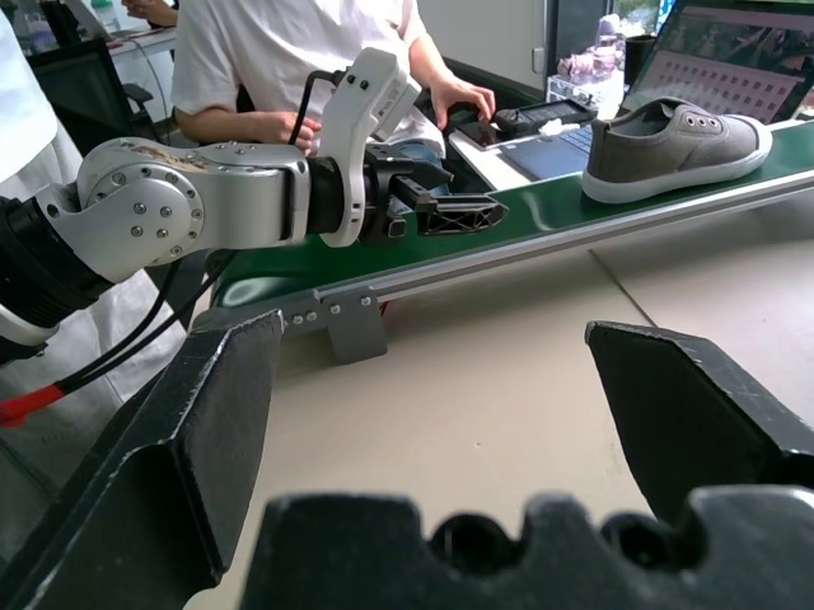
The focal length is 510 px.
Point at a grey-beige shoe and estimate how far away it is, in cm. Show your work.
Pixel: (665, 146)
Opposite edges: (663, 98), (682, 187)
Size in the image = sqrt((682 - 663)^2 + (187 - 98)^2) = 91 px
True size ≈ 6.8 cm
Depth = focal length * true size / size in the image = 510 * 6.8 / 91 = 38.1 cm
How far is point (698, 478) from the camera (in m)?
0.071
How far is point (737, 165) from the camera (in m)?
0.379
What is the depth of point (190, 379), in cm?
6.8
